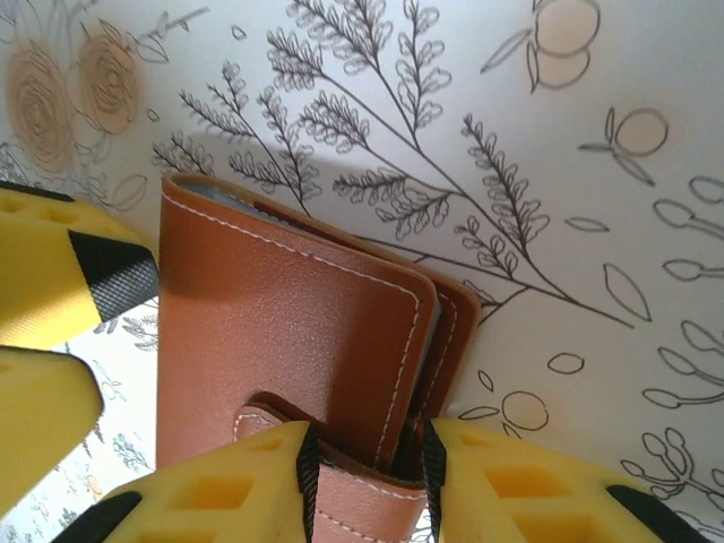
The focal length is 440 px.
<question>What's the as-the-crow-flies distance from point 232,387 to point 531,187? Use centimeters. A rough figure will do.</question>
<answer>Approx. 8 centimeters.</answer>
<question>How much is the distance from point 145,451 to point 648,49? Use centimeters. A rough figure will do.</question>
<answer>Approx. 20 centimeters.</answer>
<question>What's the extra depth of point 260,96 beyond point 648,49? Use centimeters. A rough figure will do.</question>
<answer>Approx. 4 centimeters.</answer>
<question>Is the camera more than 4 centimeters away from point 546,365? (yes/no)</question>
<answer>Yes.</answer>
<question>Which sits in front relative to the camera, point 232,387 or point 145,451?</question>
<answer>Point 232,387.</answer>
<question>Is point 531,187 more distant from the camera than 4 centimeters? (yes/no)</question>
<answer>Yes.</answer>
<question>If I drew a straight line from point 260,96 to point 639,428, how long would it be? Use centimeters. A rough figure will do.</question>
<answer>Approx. 10 centimeters.</answer>
